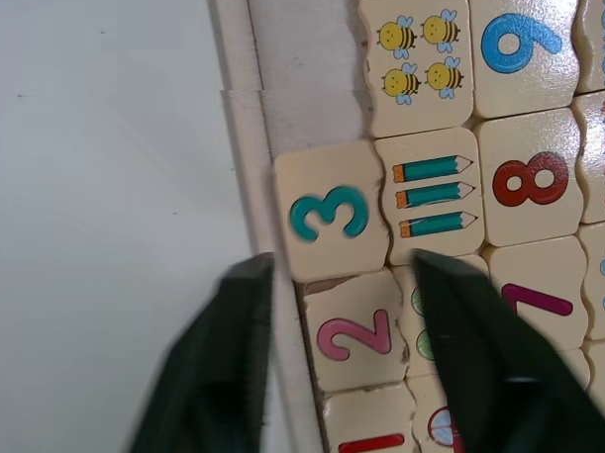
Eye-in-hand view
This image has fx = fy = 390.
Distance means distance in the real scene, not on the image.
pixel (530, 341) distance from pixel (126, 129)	10.6 centimeters.
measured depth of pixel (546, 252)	11.0 centimeters.
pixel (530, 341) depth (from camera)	6.3 centimeters.
